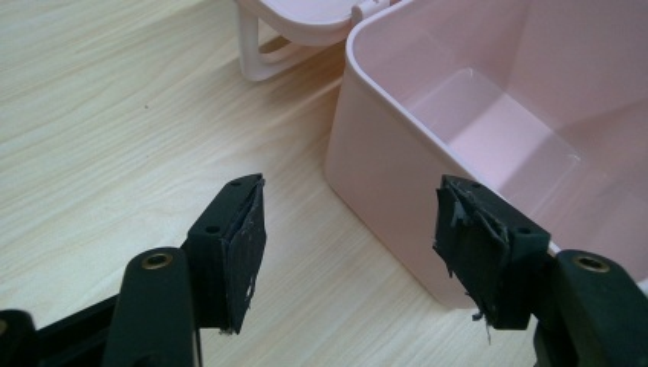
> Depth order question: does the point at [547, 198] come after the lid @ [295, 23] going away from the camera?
Yes
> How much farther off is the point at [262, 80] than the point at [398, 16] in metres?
0.12 m
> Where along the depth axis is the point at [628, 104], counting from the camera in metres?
0.25 m
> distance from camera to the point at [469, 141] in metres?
0.30 m
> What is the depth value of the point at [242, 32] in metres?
0.23 m
